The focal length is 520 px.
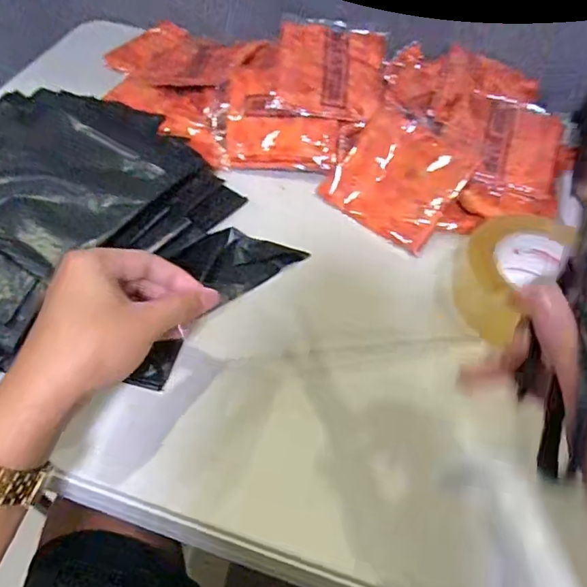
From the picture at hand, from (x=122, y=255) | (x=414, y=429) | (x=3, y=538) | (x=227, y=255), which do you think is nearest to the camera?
(x=3, y=538)

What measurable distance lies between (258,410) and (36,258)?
8.15 inches

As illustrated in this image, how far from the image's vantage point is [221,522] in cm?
36.3

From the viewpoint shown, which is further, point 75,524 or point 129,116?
point 75,524

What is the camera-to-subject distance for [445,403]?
40.7cm

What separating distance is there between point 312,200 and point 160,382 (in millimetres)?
254

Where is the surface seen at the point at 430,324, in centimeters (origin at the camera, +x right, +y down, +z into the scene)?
(11.9, 2.7, 45.2)

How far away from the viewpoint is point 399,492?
37.2cm

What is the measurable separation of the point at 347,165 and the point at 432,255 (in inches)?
5.32

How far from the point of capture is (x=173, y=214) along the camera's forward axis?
464mm

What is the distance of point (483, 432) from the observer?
1.284 feet

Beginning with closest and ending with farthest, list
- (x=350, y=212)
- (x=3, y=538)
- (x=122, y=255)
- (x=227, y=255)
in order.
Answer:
(x=3, y=538) → (x=122, y=255) → (x=227, y=255) → (x=350, y=212)

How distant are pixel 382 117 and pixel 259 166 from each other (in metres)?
0.144

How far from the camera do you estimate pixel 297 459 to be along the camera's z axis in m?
0.389

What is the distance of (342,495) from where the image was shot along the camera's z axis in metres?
0.372

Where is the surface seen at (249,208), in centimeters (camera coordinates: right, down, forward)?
(-4.6, -8.9, 54.4)

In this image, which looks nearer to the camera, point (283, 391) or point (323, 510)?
point (323, 510)

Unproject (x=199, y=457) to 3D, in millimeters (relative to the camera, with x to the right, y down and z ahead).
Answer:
(-69, 122, 385)

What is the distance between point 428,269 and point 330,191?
0.446 ft

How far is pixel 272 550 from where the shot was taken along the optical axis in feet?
1.169

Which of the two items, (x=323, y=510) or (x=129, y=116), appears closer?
(x=323, y=510)

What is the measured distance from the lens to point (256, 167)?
1.873 feet

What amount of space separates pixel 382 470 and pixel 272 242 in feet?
0.782
